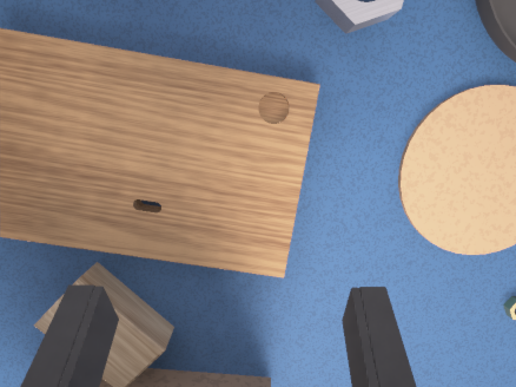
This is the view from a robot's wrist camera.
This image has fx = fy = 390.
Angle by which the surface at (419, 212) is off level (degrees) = 0
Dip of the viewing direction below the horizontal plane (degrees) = 80
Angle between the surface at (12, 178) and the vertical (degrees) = 90
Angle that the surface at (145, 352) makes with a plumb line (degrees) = 90
